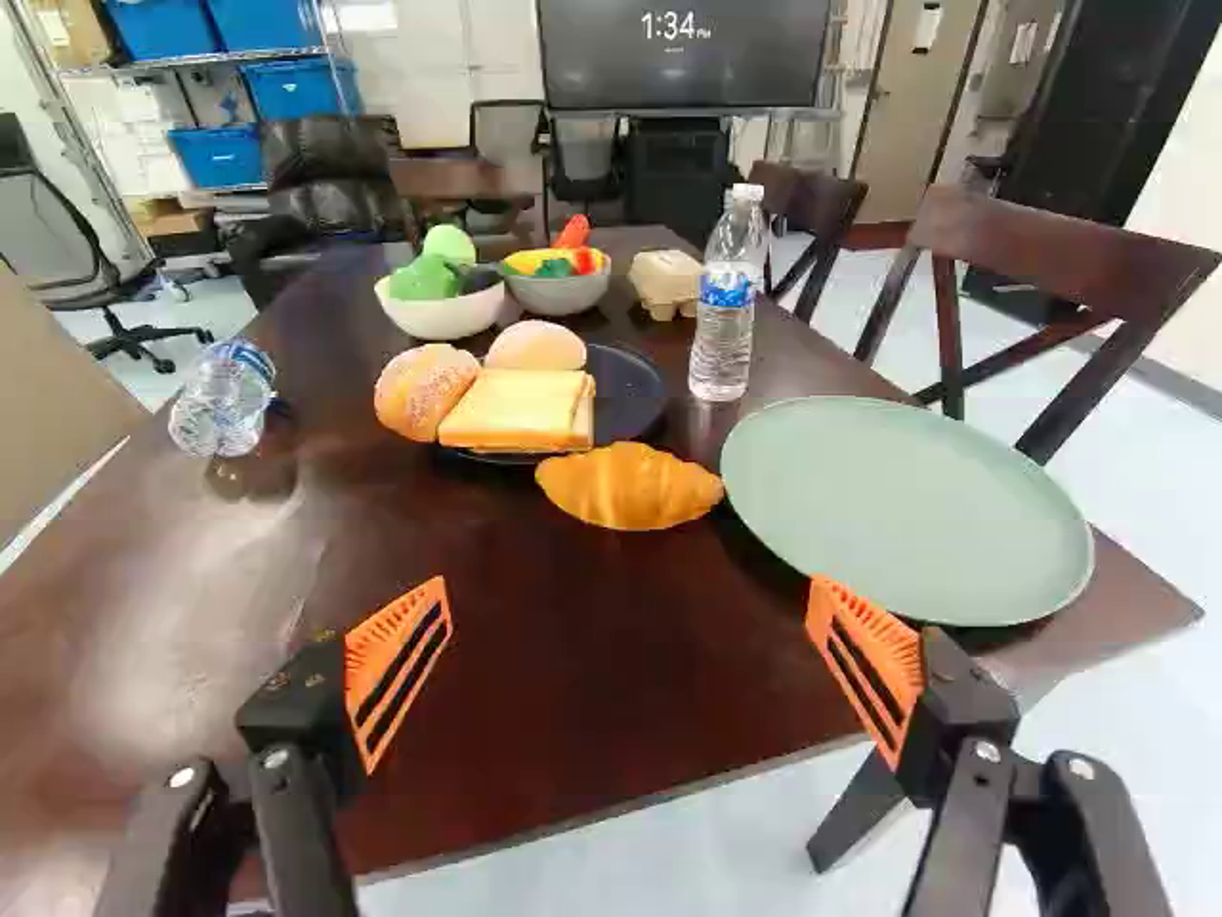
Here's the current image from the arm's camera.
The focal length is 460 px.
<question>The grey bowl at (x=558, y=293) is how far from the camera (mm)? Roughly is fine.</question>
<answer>619 millimetres.</answer>
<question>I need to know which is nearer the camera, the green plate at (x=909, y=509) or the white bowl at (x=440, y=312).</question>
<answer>The green plate.</answer>
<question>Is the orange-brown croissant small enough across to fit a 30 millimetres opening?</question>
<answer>No.</answer>
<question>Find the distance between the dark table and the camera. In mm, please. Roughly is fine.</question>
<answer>272 millimetres.</answer>
